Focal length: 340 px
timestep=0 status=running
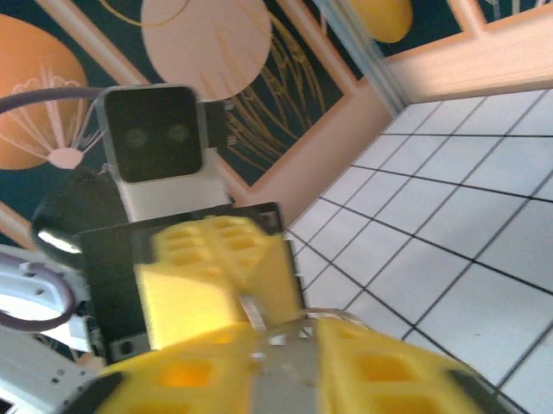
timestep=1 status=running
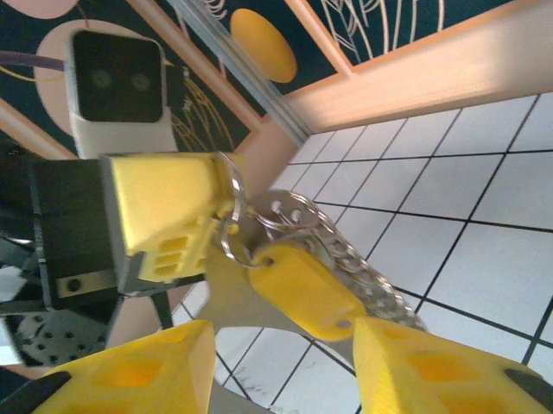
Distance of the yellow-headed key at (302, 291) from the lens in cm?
12.4
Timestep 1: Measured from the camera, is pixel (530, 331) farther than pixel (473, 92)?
no
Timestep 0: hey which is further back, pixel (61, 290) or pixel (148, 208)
pixel (61, 290)
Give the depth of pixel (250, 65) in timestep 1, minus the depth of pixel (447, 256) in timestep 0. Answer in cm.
38.5
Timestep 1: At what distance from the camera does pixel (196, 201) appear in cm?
10.5
